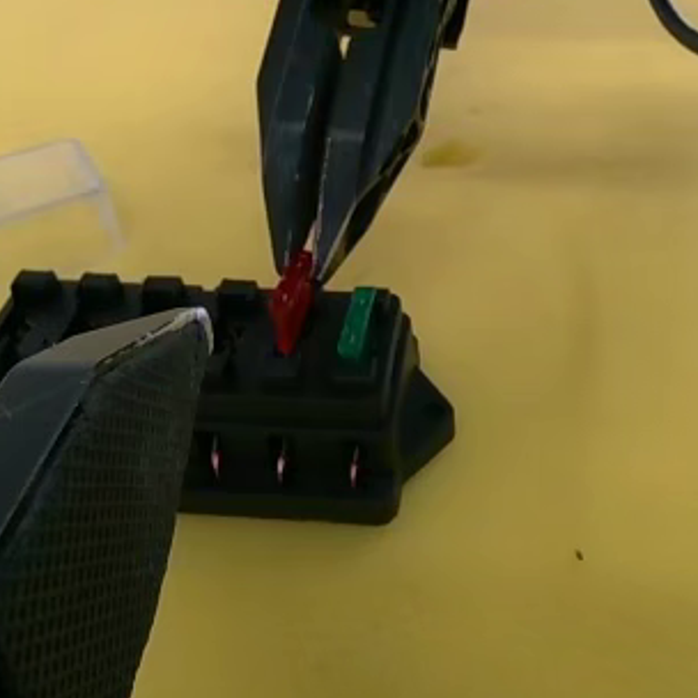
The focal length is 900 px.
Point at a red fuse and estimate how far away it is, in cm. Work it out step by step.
Location: (295, 301)
Endpoints: (275, 349), (306, 248)
Size in pixels = √((306 - 275)² + (349 - 248)²) = 106 px
Real size ≈ 2.2 cm
Depth = focal length · real size / size in pixels = 900 · 2.2 / 106 = 18.7 cm
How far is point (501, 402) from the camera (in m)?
0.202
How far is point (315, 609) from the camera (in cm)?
16.1
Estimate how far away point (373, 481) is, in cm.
17.4
